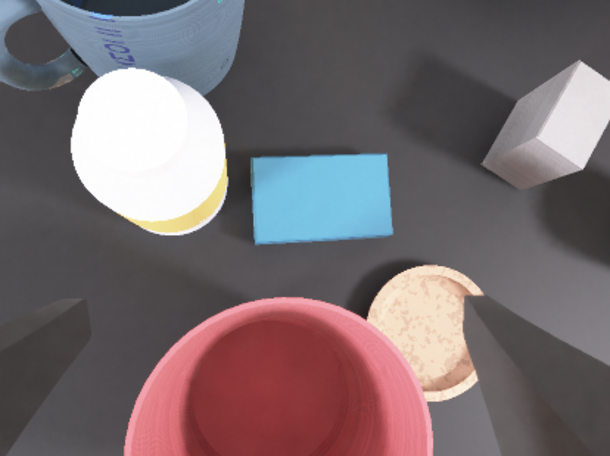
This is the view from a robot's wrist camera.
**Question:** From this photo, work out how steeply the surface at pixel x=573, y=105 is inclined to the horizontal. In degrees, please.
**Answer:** 0°

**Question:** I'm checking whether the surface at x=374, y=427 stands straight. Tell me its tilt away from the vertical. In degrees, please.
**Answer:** 6°

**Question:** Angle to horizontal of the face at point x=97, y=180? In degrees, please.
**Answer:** 61°

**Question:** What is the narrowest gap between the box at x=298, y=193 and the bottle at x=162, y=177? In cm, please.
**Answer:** 1.1 centimetres

